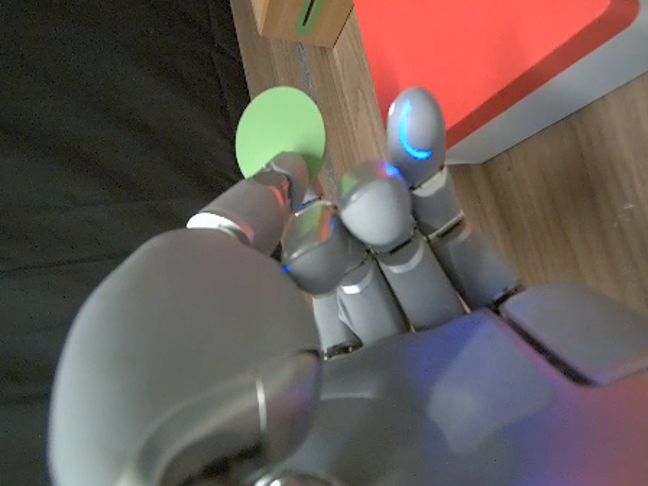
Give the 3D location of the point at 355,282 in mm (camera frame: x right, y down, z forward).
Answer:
(10, 11, 98)

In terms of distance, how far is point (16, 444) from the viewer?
1.596 ft

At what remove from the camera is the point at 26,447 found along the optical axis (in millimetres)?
490

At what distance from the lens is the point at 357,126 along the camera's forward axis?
14.35 inches

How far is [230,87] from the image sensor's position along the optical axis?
71.4cm

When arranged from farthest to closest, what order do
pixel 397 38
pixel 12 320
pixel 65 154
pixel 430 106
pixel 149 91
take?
pixel 149 91, pixel 65 154, pixel 12 320, pixel 397 38, pixel 430 106

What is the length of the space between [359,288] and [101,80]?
2.384 ft

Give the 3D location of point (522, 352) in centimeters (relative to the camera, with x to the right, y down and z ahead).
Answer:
(4.0, 2.0, 6.2)

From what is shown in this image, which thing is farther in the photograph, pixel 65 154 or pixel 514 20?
pixel 65 154

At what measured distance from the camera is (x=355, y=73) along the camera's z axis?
357mm

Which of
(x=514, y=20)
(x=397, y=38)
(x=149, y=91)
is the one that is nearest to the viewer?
(x=514, y=20)

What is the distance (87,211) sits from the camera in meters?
0.574

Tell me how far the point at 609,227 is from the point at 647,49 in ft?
0.255

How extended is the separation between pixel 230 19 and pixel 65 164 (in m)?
0.444

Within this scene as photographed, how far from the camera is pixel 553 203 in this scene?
185 mm

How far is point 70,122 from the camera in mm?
592

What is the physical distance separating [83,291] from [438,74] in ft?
2.006

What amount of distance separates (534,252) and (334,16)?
0.304 m

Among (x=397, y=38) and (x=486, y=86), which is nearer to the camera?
(x=486, y=86)

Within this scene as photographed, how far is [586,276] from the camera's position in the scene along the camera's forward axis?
173 mm

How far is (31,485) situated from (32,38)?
0.658 metres

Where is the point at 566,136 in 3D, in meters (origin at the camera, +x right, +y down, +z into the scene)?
(0.138, -0.055, 0.175)
